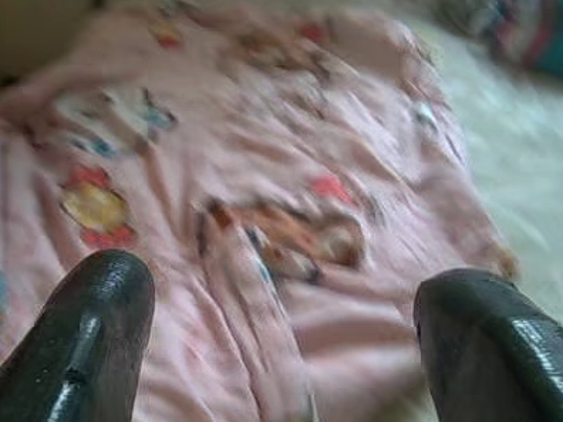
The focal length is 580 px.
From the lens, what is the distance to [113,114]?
29.84 inches

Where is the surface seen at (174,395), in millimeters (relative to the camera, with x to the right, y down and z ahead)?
(-70, 120, 361)

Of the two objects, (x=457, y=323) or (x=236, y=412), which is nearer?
(x=457, y=323)

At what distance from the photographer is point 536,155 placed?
34.68 inches

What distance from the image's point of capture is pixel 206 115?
0.81 metres

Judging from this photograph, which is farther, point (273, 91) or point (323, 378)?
point (273, 91)

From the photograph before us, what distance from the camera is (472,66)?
44.63 inches

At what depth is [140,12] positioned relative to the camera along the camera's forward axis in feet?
3.51

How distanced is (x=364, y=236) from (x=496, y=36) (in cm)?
73.2

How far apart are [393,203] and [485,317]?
24.61 inches

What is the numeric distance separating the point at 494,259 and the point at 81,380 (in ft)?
1.93

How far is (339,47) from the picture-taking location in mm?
1060

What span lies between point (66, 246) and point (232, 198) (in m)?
0.19

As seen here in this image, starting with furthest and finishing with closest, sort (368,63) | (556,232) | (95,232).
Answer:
(368,63) > (556,232) > (95,232)

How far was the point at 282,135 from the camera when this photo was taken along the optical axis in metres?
0.79

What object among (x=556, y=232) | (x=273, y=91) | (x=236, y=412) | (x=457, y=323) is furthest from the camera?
(x=273, y=91)

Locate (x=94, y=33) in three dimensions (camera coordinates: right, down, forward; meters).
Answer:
(-0.332, -0.313, 1.020)

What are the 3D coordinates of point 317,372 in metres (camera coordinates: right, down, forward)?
(0.027, 0.122, 0.429)

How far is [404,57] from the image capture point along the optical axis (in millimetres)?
999

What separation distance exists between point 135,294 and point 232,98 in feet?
2.59

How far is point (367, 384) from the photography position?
443 mm

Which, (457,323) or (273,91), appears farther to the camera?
(273,91)

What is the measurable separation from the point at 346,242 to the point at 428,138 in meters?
0.28
